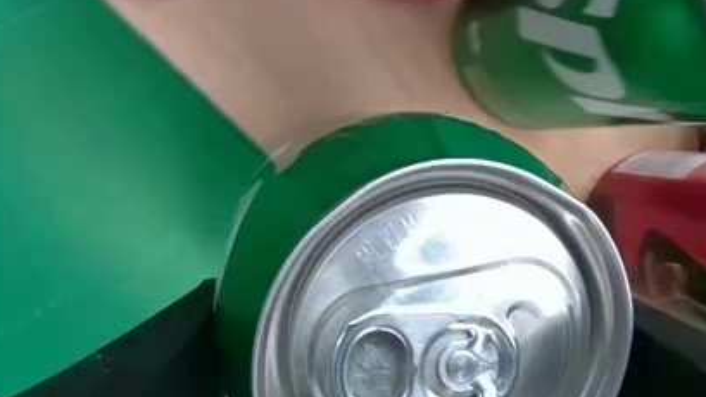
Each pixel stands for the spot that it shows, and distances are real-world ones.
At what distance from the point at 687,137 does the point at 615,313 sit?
19.6cm

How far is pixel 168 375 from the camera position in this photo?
0.07 meters

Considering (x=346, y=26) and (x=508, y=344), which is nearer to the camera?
(x=508, y=344)

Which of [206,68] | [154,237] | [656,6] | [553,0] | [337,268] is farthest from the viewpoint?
[154,237]

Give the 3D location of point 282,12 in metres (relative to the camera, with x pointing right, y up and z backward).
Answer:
(-0.026, 0.068, -0.207)

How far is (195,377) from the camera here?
8.2 centimetres

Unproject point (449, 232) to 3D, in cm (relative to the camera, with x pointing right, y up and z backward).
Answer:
(1.3, -0.4, -7.2)

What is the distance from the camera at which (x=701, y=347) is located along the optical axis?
0.241 ft

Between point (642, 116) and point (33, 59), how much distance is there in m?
0.23

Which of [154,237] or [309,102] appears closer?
[309,102]

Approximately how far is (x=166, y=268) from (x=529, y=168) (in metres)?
0.21

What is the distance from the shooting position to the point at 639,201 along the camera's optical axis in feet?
0.64

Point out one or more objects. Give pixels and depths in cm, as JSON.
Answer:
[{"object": "green can", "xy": [441, 337], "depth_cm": 7.3}]

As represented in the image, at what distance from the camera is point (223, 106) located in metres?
0.21

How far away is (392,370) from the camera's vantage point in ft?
0.24

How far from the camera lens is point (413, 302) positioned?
72 millimetres

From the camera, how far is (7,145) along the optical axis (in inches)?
9.36

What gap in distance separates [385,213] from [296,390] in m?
0.03
